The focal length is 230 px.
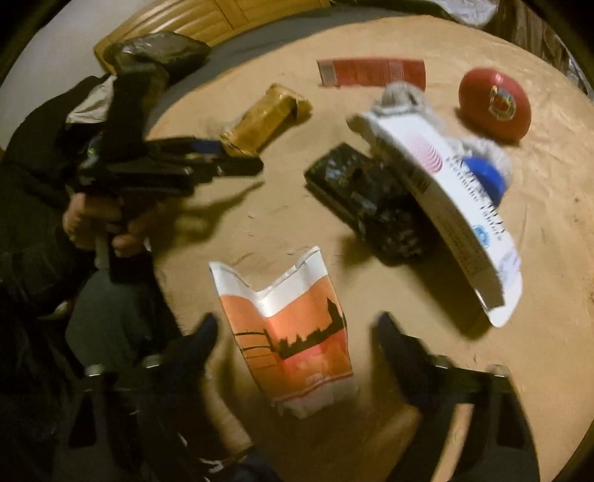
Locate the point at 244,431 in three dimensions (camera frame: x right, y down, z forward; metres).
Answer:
(-0.035, 0.122, 0.115)

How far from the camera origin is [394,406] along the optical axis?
9.7 cm

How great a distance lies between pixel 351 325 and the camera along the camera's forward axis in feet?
0.411

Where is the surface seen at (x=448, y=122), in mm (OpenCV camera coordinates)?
(147, -124, 156)

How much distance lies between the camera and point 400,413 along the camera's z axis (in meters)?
0.094

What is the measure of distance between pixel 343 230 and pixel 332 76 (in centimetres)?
19.8

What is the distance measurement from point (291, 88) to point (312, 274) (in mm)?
281

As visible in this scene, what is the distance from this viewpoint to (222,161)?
15.5cm

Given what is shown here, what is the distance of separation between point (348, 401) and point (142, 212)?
0.202 m

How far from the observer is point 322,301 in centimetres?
13.4

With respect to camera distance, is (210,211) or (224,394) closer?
(224,394)

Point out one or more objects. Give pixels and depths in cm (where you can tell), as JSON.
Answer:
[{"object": "orange-and-white paper bag", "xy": [293, 334], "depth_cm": 13.2}, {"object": "white box", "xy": [446, 208]}, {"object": "black packet", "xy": [368, 200]}]

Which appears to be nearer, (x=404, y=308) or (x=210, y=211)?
(x=404, y=308)

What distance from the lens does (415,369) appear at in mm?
70

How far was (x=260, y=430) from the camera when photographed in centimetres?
11.2

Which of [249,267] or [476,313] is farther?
[249,267]

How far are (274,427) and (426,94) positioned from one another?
34.5cm

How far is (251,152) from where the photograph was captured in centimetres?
19.9
